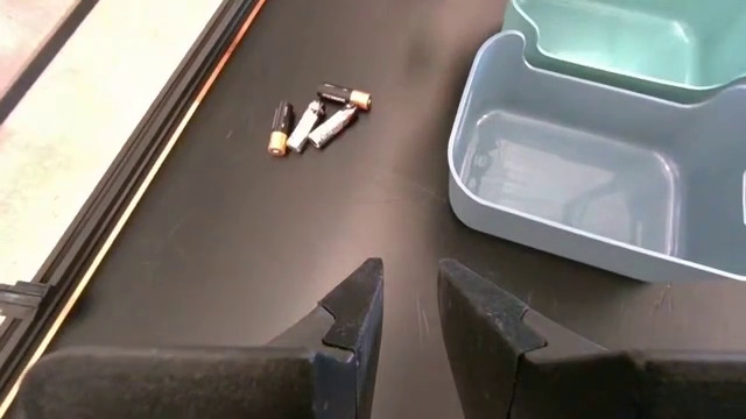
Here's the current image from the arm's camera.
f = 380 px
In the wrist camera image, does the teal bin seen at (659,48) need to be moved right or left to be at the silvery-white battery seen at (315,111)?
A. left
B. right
A.
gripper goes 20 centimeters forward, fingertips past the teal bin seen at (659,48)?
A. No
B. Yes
A.
